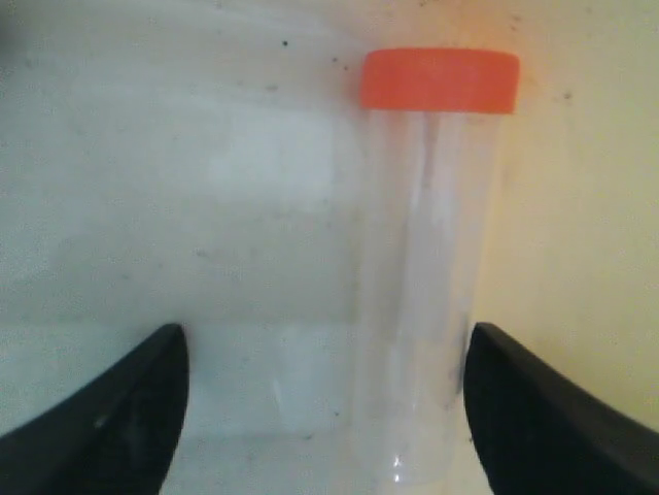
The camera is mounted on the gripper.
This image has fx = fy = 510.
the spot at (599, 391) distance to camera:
15.7 centimeters.
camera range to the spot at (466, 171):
12.1 centimeters.
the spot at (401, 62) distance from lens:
10.4 centimeters.
